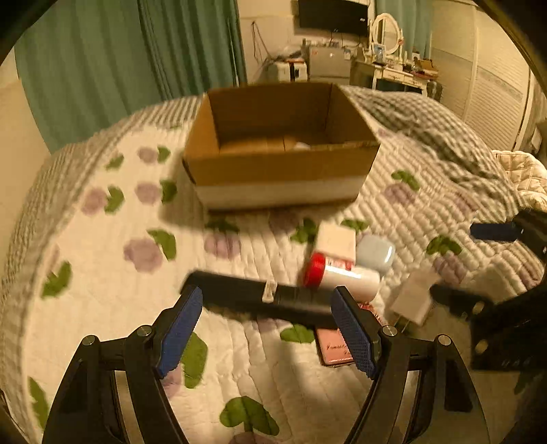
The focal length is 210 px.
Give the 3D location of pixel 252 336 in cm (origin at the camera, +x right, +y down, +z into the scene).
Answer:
(-1.1, 8.7, 16.2)

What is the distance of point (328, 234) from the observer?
0.765ft

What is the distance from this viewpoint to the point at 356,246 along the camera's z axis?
0.246m

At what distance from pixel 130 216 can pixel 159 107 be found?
1.507ft

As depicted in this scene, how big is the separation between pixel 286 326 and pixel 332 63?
2020 mm

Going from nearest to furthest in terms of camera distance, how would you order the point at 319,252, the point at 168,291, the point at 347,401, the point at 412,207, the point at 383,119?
1. the point at 347,401
2. the point at 168,291
3. the point at 319,252
4. the point at 412,207
5. the point at 383,119

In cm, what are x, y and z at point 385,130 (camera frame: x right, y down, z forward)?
(24.0, -20.6, 33.3)

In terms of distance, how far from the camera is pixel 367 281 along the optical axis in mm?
189

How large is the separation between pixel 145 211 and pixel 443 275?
1.174ft

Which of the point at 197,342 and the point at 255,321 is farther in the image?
the point at 255,321

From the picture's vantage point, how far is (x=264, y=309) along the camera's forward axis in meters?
0.170

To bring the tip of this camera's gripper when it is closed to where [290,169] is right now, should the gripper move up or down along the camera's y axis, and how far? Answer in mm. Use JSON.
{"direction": "up", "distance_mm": 102}

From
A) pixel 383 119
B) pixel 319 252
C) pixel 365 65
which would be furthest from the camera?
pixel 365 65

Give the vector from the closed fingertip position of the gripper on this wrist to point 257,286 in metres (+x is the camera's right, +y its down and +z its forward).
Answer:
(-0.007, 0.013, 0.053)

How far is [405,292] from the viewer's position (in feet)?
0.566

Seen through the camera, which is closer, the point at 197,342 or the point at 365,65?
the point at 197,342

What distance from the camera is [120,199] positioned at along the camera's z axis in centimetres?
22.5

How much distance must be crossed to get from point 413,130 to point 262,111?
28.9 cm

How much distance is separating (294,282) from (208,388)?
134 mm

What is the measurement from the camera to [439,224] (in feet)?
0.623

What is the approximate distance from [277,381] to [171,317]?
0.322ft

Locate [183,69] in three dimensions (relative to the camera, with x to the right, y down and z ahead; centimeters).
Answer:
(-82.7, -166.5, 152.3)

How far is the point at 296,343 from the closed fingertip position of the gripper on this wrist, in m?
0.061

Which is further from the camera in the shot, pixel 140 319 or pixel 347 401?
pixel 140 319

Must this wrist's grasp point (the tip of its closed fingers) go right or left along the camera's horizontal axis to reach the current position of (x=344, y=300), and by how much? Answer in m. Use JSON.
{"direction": "right", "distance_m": 0.040}

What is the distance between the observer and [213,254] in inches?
9.22

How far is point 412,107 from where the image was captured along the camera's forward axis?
31.2 centimetres
